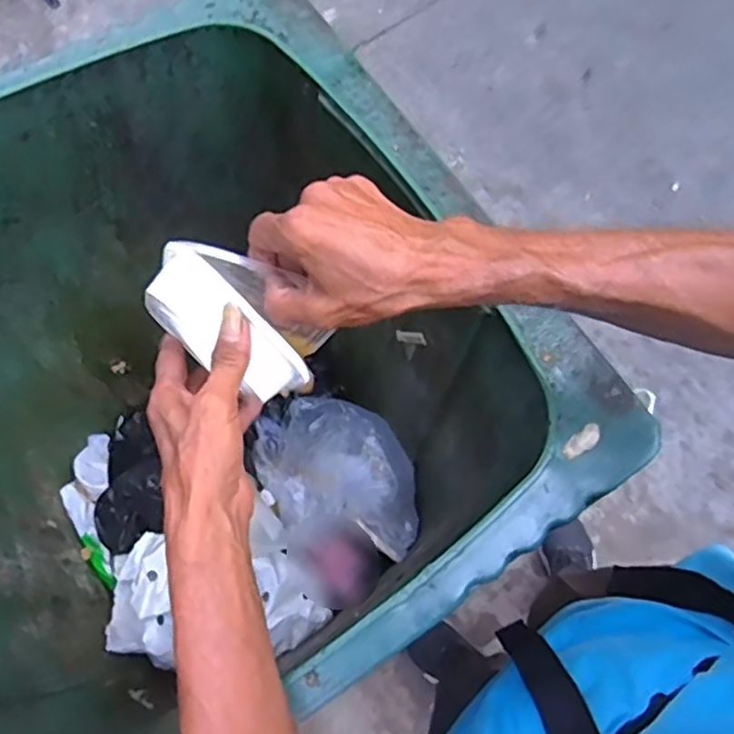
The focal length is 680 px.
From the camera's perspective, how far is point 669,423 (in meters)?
1.514

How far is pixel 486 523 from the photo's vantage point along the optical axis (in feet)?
1.577

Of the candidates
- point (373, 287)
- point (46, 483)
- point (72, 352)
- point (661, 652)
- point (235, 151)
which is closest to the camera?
point (373, 287)

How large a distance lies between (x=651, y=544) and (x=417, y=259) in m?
1.284

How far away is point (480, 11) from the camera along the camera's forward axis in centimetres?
192.0

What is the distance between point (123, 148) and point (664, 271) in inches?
22.29

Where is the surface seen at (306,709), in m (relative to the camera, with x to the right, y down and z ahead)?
(-0.039, 0.219, 0.435)

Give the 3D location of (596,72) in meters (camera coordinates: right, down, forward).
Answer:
(0.629, -0.808, 1.865)

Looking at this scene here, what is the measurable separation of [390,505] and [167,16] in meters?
0.642

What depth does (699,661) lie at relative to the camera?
1.481ft

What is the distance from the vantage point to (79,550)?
1132 mm

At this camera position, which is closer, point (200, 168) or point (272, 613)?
point (200, 168)

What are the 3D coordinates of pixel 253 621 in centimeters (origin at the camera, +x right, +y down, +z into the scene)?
(-6.5, 14.6, 39.0)

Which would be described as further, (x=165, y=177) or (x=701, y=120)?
(x=701, y=120)

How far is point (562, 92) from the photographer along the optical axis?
73.31 inches

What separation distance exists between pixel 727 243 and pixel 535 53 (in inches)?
68.54

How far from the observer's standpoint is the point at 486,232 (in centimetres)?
38.4

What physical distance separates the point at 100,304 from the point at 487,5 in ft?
5.030

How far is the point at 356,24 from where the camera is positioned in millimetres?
1900

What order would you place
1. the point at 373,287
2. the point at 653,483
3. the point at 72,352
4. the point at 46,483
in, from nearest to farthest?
the point at 373,287 → the point at 72,352 → the point at 46,483 → the point at 653,483

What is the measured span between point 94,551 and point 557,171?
4.682 ft

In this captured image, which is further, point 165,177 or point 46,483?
point 46,483

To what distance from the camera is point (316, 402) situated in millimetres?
982
